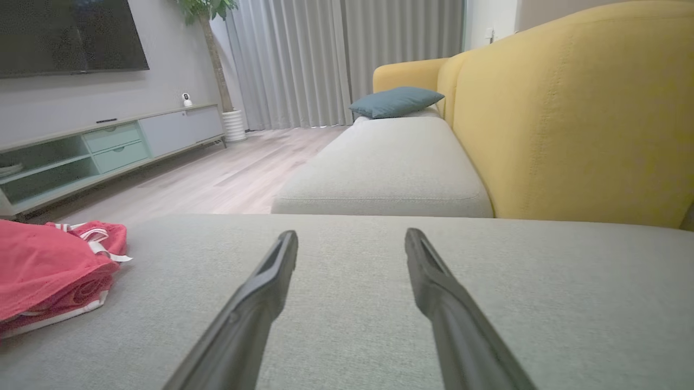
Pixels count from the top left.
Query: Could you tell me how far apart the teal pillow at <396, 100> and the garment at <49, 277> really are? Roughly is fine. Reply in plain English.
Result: Roughly 167 centimeters in a straight line.
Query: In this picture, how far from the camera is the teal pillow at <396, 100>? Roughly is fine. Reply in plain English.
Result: Roughly 163 centimeters.
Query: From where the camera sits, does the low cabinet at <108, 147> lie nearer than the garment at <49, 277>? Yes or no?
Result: no
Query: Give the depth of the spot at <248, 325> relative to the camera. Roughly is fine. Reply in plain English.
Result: It's about 7 centimeters away.
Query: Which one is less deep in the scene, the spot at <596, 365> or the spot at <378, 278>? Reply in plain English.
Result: The spot at <596, 365>.
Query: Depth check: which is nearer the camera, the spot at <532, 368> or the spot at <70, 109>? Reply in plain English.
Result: The spot at <532, 368>, by the look of it.
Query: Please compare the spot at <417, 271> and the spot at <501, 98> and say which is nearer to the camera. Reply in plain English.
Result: The spot at <417, 271>, by the look of it.
